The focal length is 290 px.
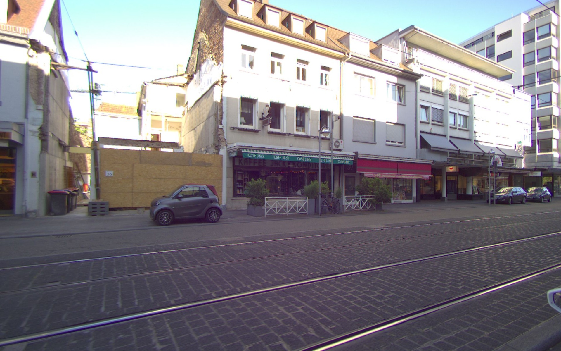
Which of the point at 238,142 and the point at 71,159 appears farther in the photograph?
the point at 71,159

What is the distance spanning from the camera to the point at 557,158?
138ft

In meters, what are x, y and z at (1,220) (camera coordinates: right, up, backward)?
(-10.58, -1.55, -10.82)

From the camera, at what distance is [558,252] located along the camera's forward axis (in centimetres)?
601

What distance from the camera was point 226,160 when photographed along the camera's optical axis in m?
16.5

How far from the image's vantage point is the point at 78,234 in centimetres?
887

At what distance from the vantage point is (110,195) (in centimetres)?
1363

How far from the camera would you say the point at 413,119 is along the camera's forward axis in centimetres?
2536

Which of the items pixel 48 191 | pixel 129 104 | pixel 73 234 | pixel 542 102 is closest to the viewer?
pixel 73 234

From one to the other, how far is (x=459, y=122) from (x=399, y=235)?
90.8 ft

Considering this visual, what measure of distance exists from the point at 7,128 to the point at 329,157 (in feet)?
50.0

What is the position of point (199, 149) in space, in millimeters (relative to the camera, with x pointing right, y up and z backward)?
(-5566, 1822, -19204)

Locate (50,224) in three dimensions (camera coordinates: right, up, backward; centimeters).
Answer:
(-833, -161, -1032)

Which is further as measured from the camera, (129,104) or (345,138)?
(129,104)

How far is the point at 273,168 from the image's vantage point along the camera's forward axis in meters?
22.5

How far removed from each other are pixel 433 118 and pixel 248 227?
24.6m

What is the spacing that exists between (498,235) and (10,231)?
47.4 feet

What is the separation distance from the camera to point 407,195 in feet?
80.9

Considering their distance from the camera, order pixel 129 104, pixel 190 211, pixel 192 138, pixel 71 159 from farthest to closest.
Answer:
1. pixel 129 104
2. pixel 71 159
3. pixel 192 138
4. pixel 190 211

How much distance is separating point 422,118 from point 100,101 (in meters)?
32.5

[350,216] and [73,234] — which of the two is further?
[350,216]

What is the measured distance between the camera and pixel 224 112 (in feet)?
54.2

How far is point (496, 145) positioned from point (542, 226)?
91.8 ft
